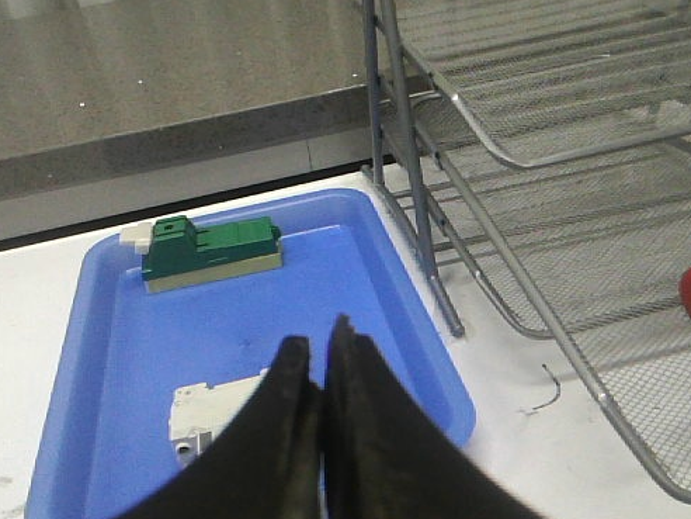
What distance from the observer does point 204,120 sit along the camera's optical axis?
666 millimetres

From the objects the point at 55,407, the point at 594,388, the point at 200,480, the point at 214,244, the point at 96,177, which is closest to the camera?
the point at 200,480

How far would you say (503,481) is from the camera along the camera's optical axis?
1.319 feet

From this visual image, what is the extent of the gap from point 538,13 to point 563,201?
16.5 centimetres

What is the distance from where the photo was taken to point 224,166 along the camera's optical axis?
701 millimetres

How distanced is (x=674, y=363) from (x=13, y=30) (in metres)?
1.052

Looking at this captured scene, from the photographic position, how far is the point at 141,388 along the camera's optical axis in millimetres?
495

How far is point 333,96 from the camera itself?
0.684 meters

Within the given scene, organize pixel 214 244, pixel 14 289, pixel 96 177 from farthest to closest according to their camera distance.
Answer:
pixel 96 177 > pixel 14 289 > pixel 214 244

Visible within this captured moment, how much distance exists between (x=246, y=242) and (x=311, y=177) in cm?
17.5

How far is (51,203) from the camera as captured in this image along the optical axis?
679 mm

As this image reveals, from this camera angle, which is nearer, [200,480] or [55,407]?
[200,480]

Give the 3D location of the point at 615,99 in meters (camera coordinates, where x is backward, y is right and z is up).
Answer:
(-0.433, 0.169, 0.100)

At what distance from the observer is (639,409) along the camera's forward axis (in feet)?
1.411

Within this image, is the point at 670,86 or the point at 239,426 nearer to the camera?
the point at 239,426

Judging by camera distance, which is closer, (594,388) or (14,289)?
(594,388)

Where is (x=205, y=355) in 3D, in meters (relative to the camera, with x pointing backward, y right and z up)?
(-0.517, -0.105, -0.071)

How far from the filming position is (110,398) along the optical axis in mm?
491

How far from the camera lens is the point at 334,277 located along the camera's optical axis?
1.884 ft

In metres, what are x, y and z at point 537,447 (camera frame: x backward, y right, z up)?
(-0.417, 0.113, -0.111)

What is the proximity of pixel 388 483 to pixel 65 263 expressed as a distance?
0.639 m

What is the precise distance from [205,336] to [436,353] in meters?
0.187

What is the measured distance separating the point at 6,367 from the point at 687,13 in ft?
1.940
